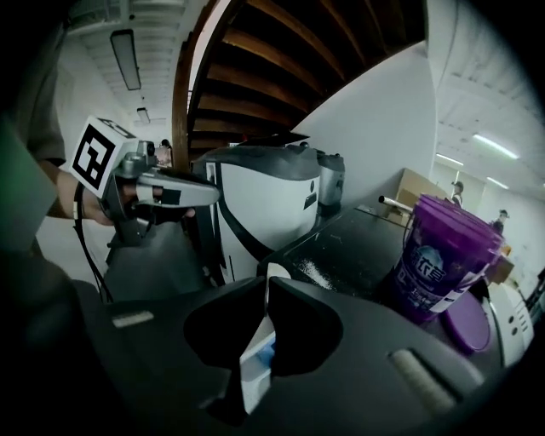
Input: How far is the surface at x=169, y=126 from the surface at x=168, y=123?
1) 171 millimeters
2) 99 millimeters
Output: 2)
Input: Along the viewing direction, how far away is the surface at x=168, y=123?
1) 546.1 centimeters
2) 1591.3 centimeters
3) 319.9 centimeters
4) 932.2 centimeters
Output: 3)
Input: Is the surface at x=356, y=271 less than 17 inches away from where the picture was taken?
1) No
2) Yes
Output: 2)
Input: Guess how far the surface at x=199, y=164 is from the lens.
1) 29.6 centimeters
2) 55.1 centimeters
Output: 2)
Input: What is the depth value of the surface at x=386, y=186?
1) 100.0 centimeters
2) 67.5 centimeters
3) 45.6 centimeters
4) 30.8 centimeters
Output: 1)
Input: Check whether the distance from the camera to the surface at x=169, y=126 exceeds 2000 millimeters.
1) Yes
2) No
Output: 1)
